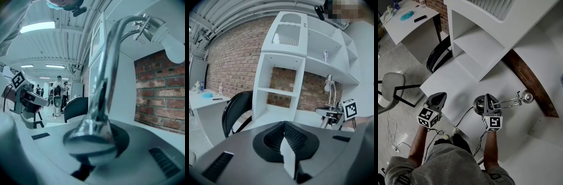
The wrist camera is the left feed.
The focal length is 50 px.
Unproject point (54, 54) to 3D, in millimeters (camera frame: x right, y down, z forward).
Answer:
(-2059, -1936, 2232)

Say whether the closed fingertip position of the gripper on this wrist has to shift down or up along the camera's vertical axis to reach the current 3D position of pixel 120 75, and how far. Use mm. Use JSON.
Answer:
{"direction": "up", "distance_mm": 133}

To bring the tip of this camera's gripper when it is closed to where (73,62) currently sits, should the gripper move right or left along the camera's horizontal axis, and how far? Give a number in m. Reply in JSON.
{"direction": "left", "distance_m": 1.122}

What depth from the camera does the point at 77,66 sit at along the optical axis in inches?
117.88

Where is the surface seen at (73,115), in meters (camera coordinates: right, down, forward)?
(-0.175, 0.215, 0.479)

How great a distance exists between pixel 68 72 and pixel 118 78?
4605 mm

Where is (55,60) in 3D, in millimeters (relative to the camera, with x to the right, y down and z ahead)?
(-2130, -1756, 2522)

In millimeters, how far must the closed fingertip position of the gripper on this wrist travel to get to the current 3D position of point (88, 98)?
361

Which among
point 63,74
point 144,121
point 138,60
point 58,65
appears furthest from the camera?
point 63,74

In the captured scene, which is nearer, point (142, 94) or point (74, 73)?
point (142, 94)

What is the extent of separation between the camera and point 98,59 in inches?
12.96

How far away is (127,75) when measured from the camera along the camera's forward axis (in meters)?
0.25

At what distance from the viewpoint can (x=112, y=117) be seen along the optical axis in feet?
0.70

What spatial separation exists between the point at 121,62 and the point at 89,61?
30.3cm

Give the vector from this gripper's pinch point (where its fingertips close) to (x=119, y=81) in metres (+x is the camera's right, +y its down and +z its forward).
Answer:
(0.118, -0.104, 0.119)

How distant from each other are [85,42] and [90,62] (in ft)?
5.04

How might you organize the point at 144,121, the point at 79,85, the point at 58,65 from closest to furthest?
the point at 144,121
the point at 79,85
the point at 58,65

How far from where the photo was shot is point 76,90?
95.52 inches

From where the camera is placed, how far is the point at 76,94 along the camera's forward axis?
2.41 meters

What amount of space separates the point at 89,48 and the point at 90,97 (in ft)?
6.17

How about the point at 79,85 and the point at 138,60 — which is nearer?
the point at 138,60

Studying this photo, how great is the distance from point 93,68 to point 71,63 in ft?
10.20

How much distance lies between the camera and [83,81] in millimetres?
2942

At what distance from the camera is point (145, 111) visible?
0.26m

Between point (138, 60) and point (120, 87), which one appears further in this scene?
point (138, 60)

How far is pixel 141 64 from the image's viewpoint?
0.28m

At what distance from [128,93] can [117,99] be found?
0.09 metres
